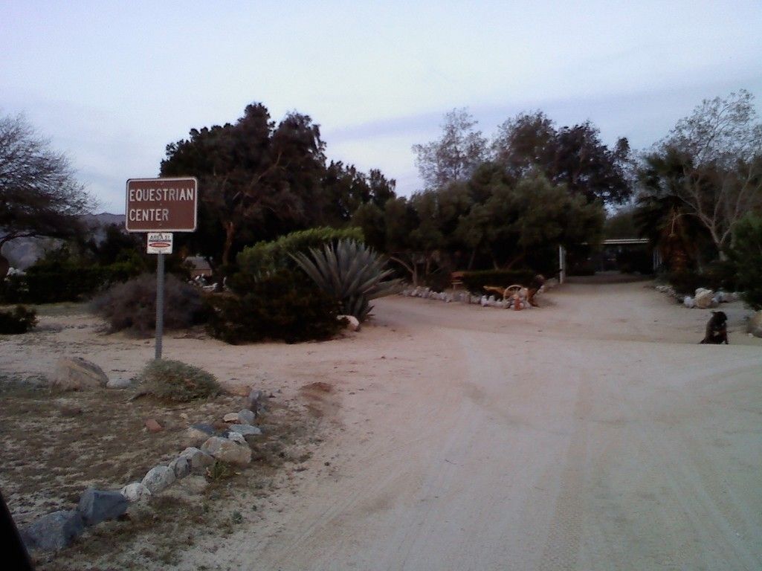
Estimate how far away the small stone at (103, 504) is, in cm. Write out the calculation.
Endpoints: (76, 507), (128, 507)
True size ≈ 35.5 cm
Apparent size = 128 - 76 = 52 px
Focal length ≈ 760 px
Depth = focal length × true size / apparent size = 760 × 35.5 / 52 = 518.8 cm
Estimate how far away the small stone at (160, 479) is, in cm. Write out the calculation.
Endpoints: (145, 487), (172, 468)
True size ≈ 25.7 cm
Apparent size = √((172 - 145)² + (487 - 468)²) = 33 px
Depth = focal length × true size / apparent size = 760 × 25.7 / 33 = 591.9 cm
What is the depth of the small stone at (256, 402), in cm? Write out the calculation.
Endpoints: (256, 389), (255, 414)
True size ≈ 28.3 cm
Apparent size = √((256 - 255)² + (414 - 389)²) = 25 px
Depth = focal length × true size / apparent size = 760 × 28.3 / 25 = 860.3 cm
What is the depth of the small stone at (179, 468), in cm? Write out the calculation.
Endpoints: (173, 472), (190, 462)
True size ≈ 16.4 cm
Apparent size = √((190 - 173)² + (472 - 462)²) = 20 px
Depth = focal length × true size / apparent size = 760 × 16.4 / 20 = 623.2 cm
